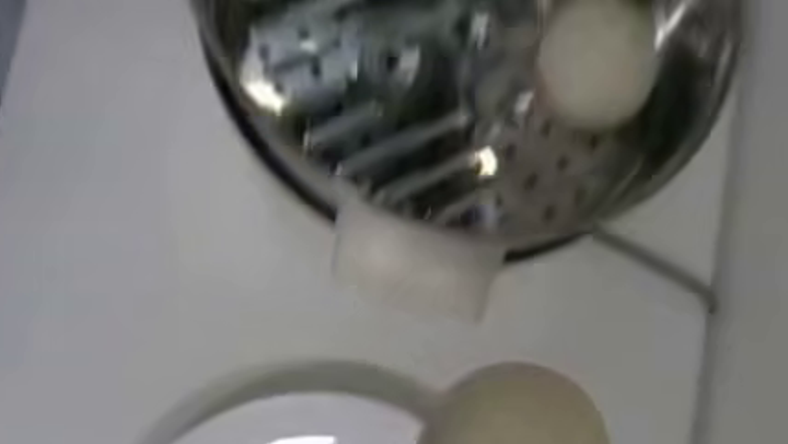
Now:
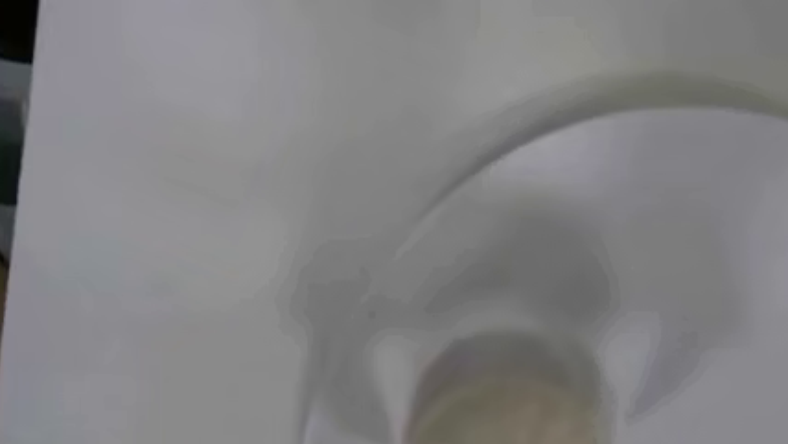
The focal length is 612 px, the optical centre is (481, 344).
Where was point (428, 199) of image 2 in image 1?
[170, 429]
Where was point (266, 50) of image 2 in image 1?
[77, 341]
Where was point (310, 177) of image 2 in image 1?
[98, 415]
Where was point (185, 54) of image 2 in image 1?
[25, 342]
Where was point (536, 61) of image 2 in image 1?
[244, 351]
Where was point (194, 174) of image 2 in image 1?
[23, 412]
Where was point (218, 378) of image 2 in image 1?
out of view
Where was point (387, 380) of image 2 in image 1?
out of view
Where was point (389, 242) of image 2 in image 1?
out of view
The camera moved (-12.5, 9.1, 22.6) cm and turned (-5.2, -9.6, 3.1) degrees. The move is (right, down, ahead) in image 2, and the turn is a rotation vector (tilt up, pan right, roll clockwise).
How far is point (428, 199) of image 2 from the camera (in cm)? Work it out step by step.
Same point in image 1: (170, 429)
Lens distortion: small
Without the rotation = (170, 429) rotated by (5.2, 9.6, -3.1) degrees = (295, 382)
Disparity in y = 382 - 199 = 183 px
Pixels from centre = 382 - 344 = 38 px
Depth = (focal length * move down - pixels from centre * move ahead) / disparity = (612 * 9.1 - 38 * 22.6) / 183 = (5569.2 - 858.8) / 183 = 4710.4 / 183 = 25.7 cm
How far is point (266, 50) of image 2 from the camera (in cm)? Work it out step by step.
Same point in image 1: (77, 341)
Lens distortion: small
Without the rotation = (77, 341) rotated by (5.2, 9.6, -3.1) degrees = (209, 305)
Disparity in y = 305 - 50 = 255 px
Pixels from centre = 305 - 344 = -39 px
Depth = (focal length * move down - pixels from centre * move ahead) / disparity = (612 * 9.1 - (-39) * 22.6) / 255 = (5569.2 - (-881.4)) / 255 = 6450.6 / 255 = 25.3 cm
